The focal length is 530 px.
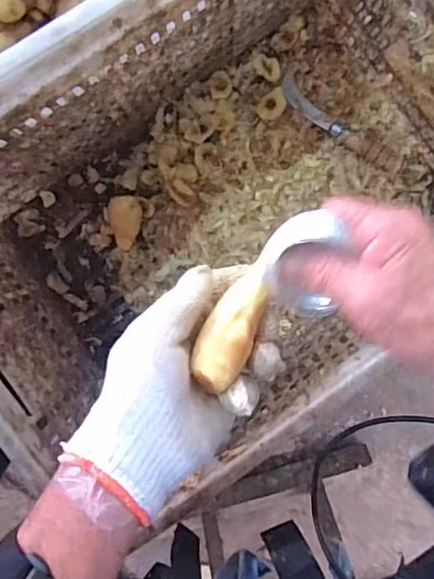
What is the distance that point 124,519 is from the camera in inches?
11.76

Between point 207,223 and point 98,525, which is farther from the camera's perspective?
point 207,223

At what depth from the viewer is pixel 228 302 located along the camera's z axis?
0.335m

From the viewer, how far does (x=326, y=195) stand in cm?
64.0

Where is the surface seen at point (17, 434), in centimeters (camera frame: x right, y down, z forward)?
(-15.7, 11.1, 44.6)

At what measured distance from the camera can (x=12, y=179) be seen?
1.839 feet

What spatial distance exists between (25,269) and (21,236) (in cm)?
5.1

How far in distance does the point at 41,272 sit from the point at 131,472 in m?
0.439

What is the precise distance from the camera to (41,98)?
0.416 meters

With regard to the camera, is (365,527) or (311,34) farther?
(365,527)

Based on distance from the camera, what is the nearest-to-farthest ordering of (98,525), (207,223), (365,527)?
1. (98,525)
2. (207,223)
3. (365,527)

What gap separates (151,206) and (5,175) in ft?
0.611

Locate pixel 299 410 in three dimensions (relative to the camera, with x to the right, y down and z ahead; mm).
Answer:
(67, 95, 438)

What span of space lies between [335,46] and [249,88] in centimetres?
12.0

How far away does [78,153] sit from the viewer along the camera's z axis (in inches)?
24.33

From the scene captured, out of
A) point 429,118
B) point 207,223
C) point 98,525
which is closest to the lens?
point 98,525

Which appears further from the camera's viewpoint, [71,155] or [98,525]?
[71,155]

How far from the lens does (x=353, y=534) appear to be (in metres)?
0.745

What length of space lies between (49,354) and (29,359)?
0.151ft

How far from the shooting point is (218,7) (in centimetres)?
46.8

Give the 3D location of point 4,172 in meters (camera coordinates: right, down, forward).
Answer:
(-0.210, -0.119, 0.531)

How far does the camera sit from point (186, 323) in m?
0.321
